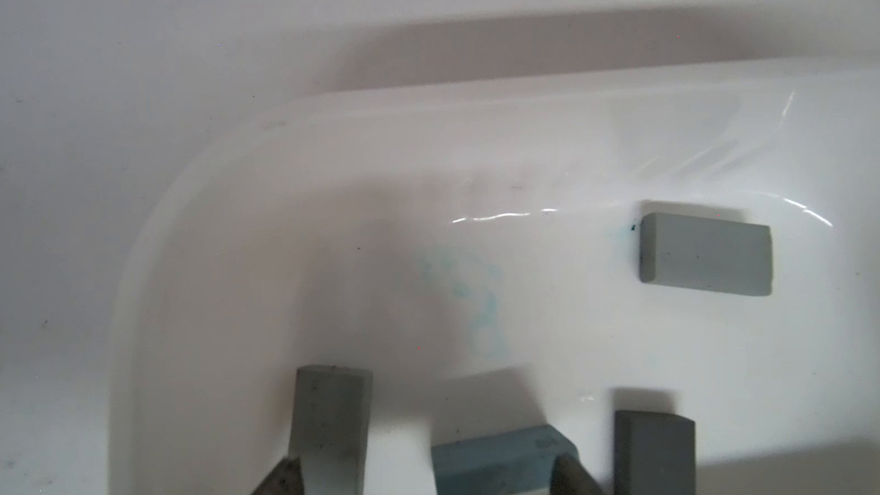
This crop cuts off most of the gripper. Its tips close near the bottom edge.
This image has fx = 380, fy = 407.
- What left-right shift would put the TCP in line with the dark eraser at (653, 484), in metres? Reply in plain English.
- The off-center distance of the dark eraser at (653, 484) from the gripper centerline is 0.077 metres to the right.
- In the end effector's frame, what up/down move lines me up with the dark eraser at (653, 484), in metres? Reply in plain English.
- For the arm to point straight at the dark eraser at (653, 484), its up/down shift in the tool frame is 0.031 metres down.
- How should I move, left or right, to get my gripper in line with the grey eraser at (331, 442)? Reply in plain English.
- In this image, the grey eraser at (331, 442) sits on the gripper's left.
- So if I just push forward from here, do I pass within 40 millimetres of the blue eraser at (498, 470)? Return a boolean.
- true
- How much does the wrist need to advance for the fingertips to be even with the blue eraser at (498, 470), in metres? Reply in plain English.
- Looking down the gripper's axis, the fingertips are behind the blue eraser at (498, 470) by 0.014 metres.
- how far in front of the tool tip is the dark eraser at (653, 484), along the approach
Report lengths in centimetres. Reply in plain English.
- The remaining forward travel before the fingers are even with the dark eraser at (653, 484) is 1.8 centimetres.
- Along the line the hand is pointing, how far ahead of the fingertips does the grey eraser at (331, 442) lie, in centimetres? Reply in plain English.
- In the gripper's forward direction, the gap from the tips to the grey eraser at (331, 442) measures 1.9 centimetres.
